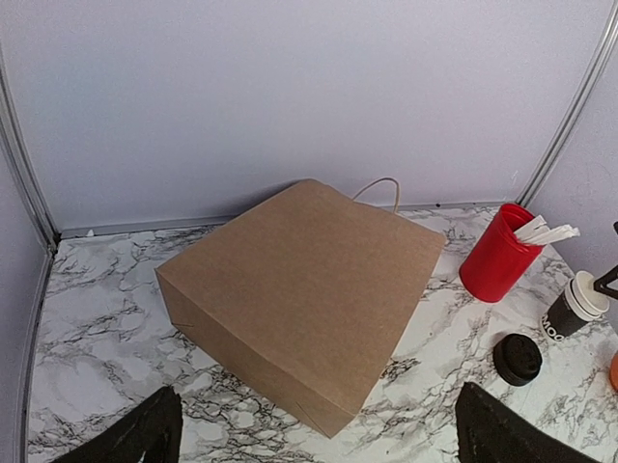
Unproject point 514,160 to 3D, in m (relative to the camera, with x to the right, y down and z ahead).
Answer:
(0.518, -0.201, 0.724)

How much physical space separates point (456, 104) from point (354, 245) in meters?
0.372

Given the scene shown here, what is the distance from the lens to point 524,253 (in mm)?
442

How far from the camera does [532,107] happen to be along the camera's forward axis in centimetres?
60.6

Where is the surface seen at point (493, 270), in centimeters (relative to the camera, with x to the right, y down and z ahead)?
(30.3, 5.5, 49.3)

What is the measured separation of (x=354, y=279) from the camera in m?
0.377

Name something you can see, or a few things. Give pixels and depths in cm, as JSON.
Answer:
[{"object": "bag", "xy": [300, 290], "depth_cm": 35.6}]

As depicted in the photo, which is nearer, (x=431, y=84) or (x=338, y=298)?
(x=338, y=298)

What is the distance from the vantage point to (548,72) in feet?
1.776

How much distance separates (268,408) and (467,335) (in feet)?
1.091

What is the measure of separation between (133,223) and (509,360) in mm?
677

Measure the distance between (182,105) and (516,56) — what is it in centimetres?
62.4

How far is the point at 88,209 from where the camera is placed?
491mm

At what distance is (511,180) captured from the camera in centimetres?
78.3

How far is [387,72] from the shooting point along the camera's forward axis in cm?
47.6

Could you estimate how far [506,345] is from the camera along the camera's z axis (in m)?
0.441

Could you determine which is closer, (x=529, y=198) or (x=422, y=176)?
(x=422, y=176)

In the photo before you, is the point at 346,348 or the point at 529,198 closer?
the point at 346,348
